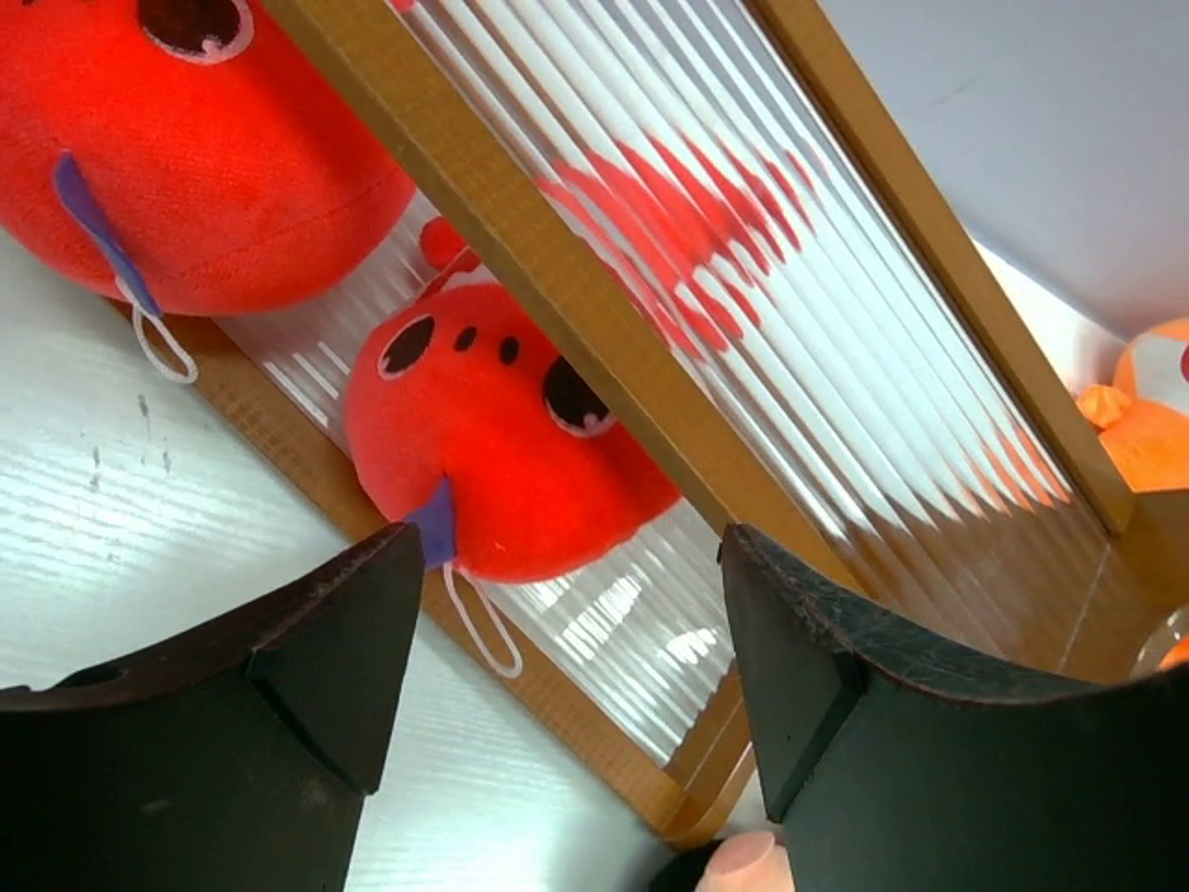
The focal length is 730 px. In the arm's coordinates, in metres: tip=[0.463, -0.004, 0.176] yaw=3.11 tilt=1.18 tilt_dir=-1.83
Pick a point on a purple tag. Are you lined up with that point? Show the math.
Purple tag: pixel (71, 190)
Going straight down, the gripper lands at: (470, 559)
Error right in the image ≈ -0.100 m
Error up in the image ≈ 0.076 m
Image right, in the arm's axes = (cos(yaw), sin(yaw)) = (cos(3.11), sin(3.11)) = (-1.000, 0.032)
Image up, in the arm's axes = (-sin(yaw), cos(yaw)) = (-0.032, -1.000)
Move = error right × image right + error up × image up = -0.100 × (-1.000, 0.032) + 0.076 × (-0.032, -1.000) = (0.098, -0.079) m
New position = tip + move = (0.463, -0.004) + (0.098, -0.079) = (0.561, -0.083) m
Length of the move = √(0.098² + (-0.079)²) = 0.126 m
Lined up (within 0.02 m)? 0.126 ≥ 0.02, so no
